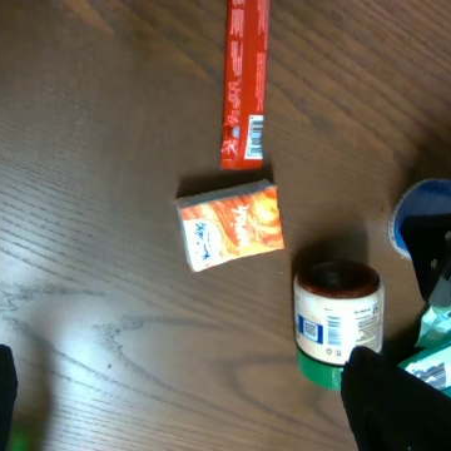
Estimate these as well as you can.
gripper tip distance to the green lid at (325, 373) (millimetres) = 265
L/R of the orange packet w.r.t. gripper = right
the red stick pack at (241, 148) lateral side relative to the gripper = right
